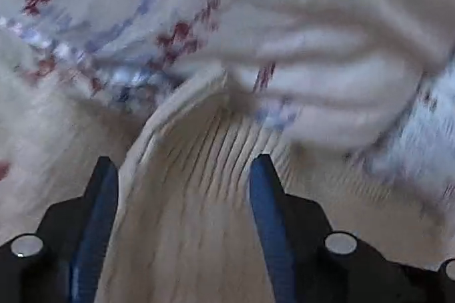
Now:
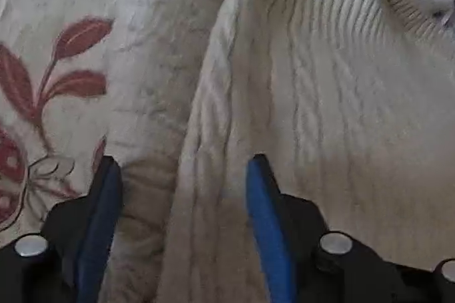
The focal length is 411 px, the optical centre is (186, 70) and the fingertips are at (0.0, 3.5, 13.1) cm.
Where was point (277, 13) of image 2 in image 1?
[176, 172]
